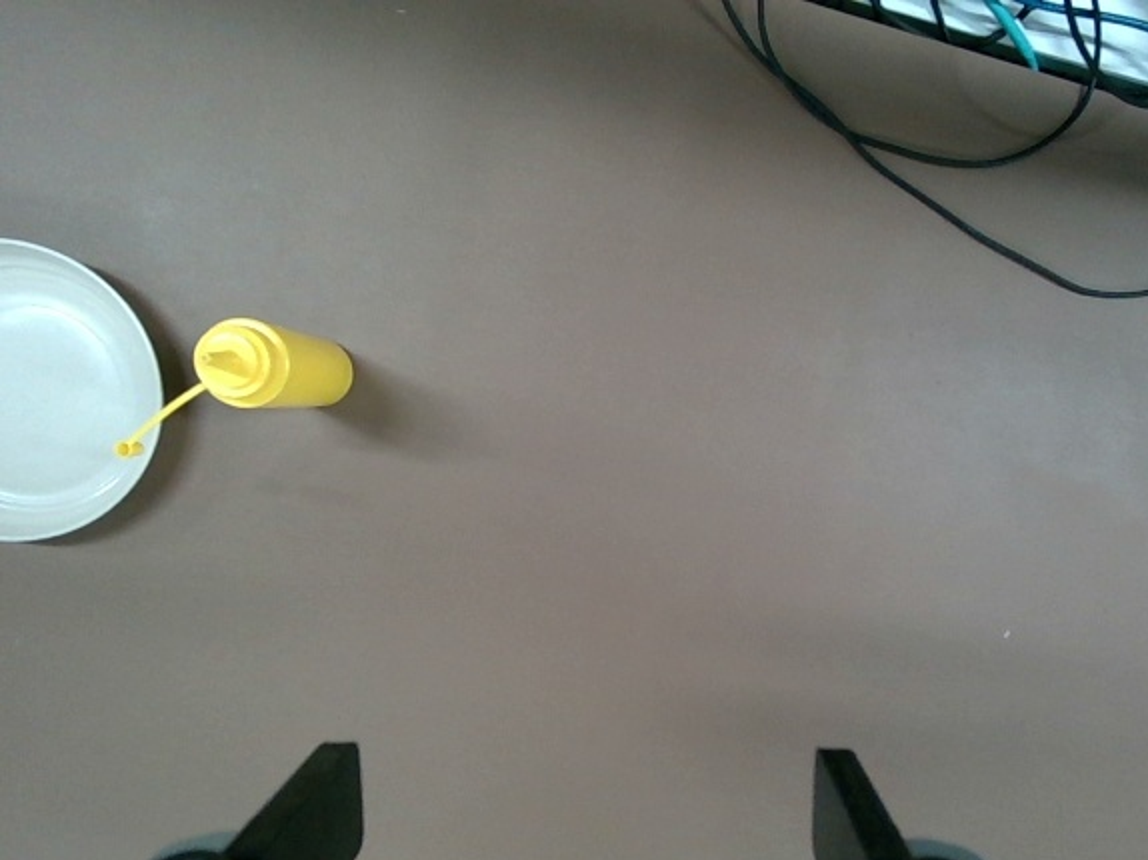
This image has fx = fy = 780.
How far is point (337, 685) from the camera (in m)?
0.57
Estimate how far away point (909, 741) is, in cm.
61.4
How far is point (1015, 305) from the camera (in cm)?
58.7
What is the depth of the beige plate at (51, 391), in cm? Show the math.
Actual span: about 17.4 cm
Opposite edges: (81, 527), (82, 265)
Span in pixels = sqrt((82 - 81)^2 + (527 - 265)^2) = 262 px
Depth = focal length * actual span / span in pixels = 780 * 17.4 / 262 = 51.8 cm
